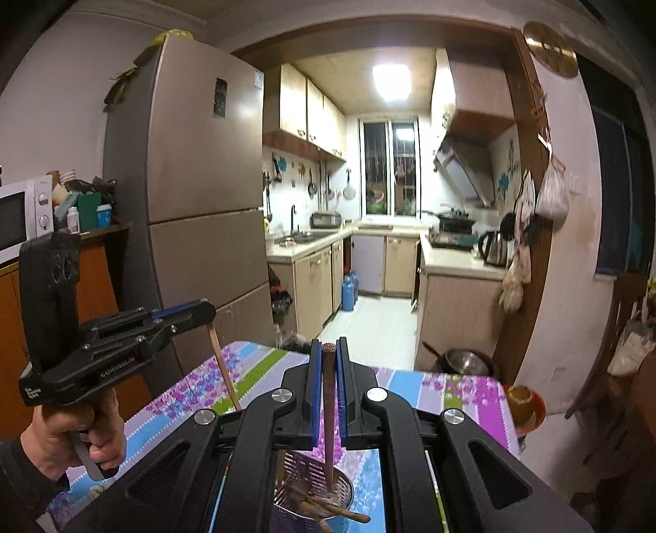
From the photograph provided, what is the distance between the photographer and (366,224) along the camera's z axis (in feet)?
10.25

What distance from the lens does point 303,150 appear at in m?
2.26

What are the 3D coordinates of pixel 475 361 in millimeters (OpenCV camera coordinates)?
(854, 474, 1220)

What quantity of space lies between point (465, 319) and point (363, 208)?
229.0 centimetres

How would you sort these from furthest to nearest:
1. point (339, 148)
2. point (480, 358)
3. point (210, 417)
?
point (339, 148), point (480, 358), point (210, 417)

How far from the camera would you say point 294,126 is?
1677 millimetres

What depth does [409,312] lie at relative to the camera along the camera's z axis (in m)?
2.52

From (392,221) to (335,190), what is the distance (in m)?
0.85

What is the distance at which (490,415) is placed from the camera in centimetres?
39.1

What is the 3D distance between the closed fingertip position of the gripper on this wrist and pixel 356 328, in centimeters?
219.4

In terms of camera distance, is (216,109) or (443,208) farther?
(443,208)

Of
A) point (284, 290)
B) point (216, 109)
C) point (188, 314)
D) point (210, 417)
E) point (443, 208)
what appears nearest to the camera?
point (210, 417)

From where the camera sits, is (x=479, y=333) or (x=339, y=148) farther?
(x=339, y=148)

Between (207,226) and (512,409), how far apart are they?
148.4 centimetres

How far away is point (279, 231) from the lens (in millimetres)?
2370

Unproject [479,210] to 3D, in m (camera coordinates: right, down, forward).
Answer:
(1.330, -0.598, 1.851)

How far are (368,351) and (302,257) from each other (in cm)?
88.6

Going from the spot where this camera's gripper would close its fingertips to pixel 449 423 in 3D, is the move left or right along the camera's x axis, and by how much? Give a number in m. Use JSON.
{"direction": "right", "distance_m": 0.037}

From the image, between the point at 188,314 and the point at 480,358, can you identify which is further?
the point at 480,358

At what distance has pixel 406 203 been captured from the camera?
309.7cm

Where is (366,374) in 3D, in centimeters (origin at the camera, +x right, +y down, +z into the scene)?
(1.6, 3.8, 9.6)

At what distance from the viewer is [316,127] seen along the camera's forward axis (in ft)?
6.69

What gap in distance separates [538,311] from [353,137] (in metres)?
2.93

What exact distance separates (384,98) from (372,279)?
6.979 feet

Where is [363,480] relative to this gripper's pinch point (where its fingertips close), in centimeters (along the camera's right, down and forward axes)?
(5.6, 27.9, 17.2)

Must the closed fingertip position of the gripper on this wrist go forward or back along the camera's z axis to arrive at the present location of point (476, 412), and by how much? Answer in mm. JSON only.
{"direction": "forward", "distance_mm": 279}

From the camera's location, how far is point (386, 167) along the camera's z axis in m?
3.02
